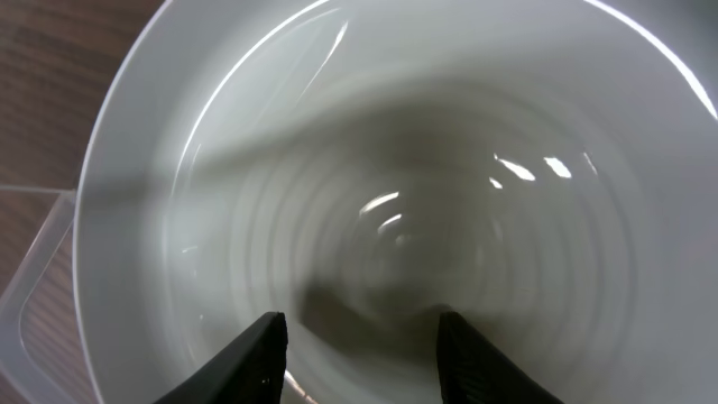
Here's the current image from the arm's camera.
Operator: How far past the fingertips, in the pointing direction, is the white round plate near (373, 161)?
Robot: 30mm.
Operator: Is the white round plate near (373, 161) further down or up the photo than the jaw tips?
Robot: Up.
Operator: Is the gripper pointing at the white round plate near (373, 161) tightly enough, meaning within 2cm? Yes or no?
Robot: No.
